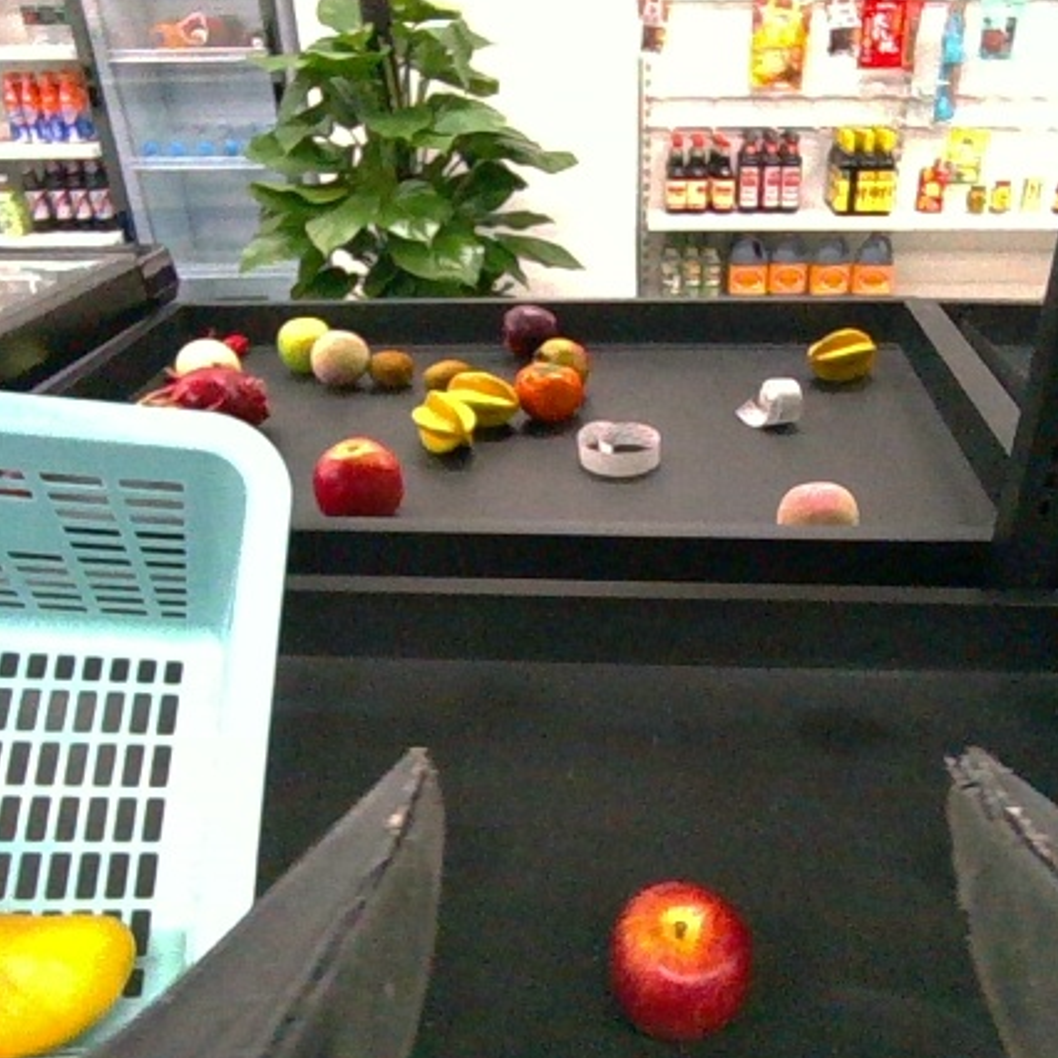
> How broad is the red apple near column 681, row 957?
0.076 m
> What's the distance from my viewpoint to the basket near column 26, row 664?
0.502 m
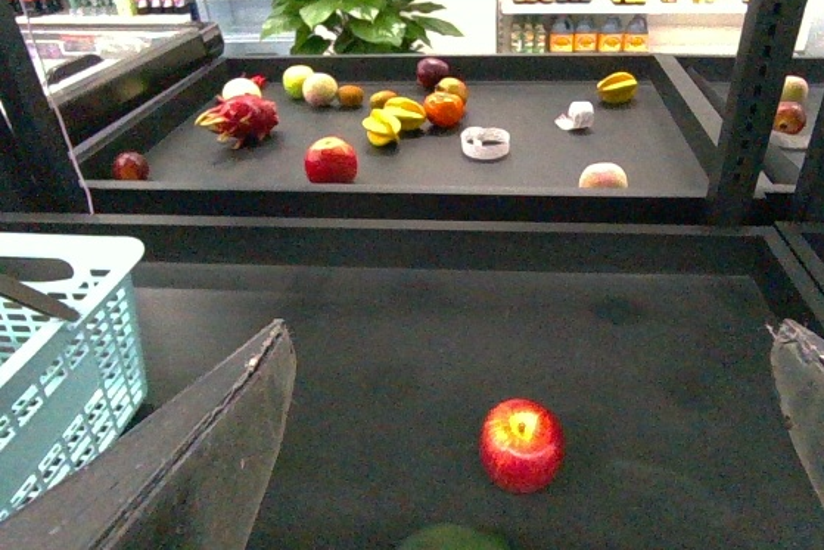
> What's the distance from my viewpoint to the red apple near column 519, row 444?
0.530 m
